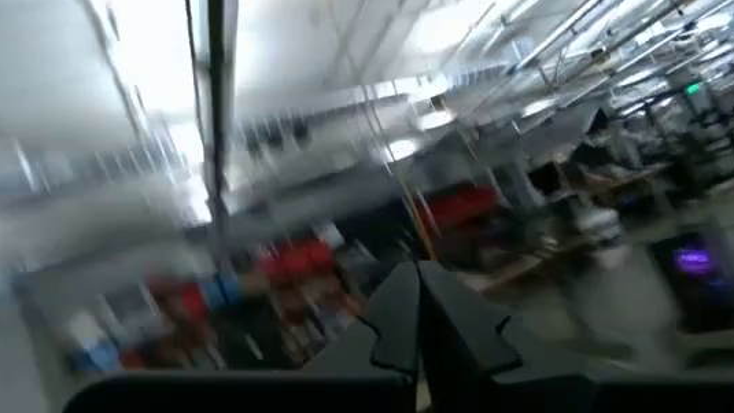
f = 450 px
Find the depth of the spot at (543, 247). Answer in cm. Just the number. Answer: 314.1
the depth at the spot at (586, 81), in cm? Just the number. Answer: 458.4
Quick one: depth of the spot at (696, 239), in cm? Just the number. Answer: 228.3
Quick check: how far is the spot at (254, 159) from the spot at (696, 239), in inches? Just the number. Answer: 118.8
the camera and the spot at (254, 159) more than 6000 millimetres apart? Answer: no
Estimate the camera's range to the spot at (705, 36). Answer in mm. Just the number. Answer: 4415
